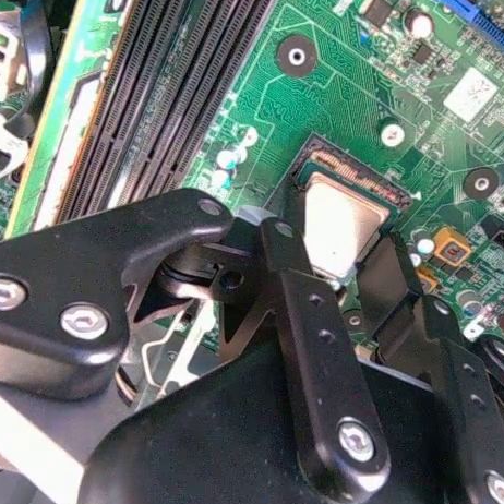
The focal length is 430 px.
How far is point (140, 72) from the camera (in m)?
0.127
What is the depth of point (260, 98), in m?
0.135
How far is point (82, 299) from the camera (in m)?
0.067
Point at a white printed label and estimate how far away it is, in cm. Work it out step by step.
Pixel: (475, 90)
Edge pixels: (457, 85), (485, 106)
Size in pixels = √((485 - 457)² + (106 - 85)²) = 35 px
Real size ≈ 1.1 cm
Depth = focal length · real size / size in pixels = 430 · 1.1 / 35 = 13.5 cm
